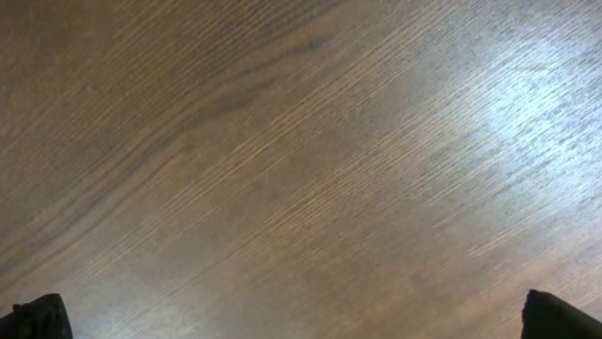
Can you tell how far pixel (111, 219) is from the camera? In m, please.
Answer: 0.280m, roughly.
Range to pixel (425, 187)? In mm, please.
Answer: Estimated at 290mm.
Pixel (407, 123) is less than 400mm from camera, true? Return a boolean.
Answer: True
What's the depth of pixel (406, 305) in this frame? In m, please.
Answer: 0.334m, roughly.
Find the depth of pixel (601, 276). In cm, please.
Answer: 33.8cm or so.
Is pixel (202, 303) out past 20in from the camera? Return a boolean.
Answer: False
